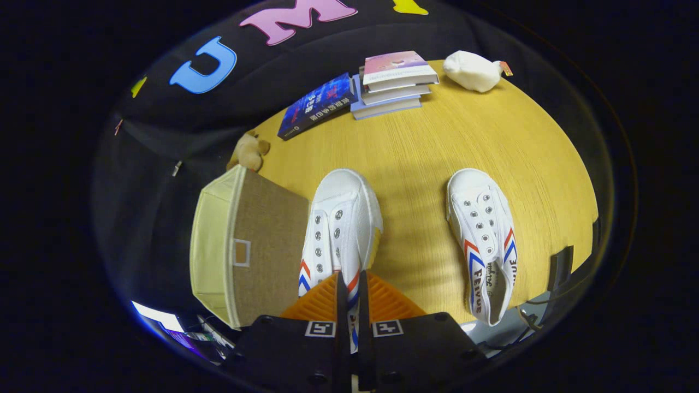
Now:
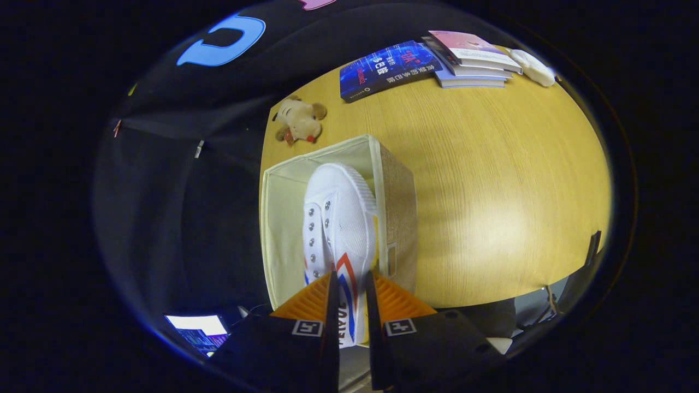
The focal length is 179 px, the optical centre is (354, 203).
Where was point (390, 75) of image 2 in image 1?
[313, 112]
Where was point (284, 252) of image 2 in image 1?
[206, 257]
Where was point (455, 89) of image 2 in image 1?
[367, 119]
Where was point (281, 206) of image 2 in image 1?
[208, 220]
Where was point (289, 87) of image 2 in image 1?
[251, 122]
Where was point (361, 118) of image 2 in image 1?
[288, 154]
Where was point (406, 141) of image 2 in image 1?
[312, 174]
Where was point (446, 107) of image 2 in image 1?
[353, 139]
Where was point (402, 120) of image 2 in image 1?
[314, 155]
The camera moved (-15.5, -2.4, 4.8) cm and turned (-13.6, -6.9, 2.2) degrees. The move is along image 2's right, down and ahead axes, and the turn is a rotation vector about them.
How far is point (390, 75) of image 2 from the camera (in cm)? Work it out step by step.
Same point in image 1: (313, 112)
Lens distortion: too large to triangulate
Depth ≈ 29.1 cm
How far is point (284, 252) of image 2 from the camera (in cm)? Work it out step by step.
Same point in image 1: (206, 257)
Lens distortion: too large to triangulate
Depth ≈ 27.7 cm
